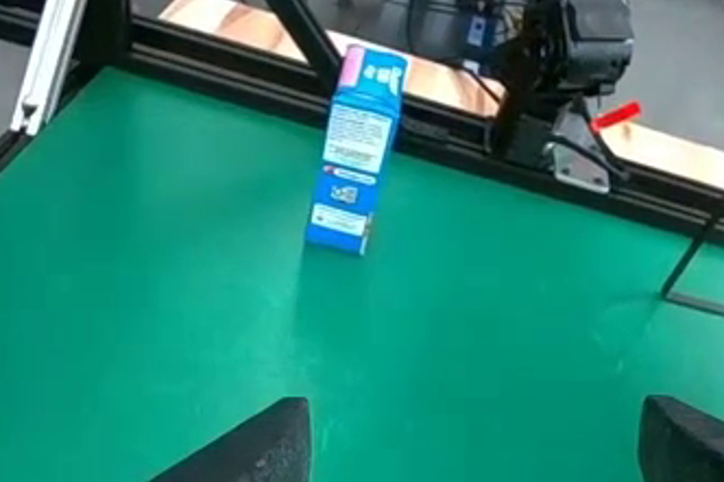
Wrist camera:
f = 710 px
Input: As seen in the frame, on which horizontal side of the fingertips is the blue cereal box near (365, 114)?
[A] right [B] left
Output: B
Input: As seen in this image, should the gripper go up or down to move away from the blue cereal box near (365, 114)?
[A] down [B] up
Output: A
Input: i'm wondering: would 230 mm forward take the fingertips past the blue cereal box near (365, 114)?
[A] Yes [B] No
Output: B
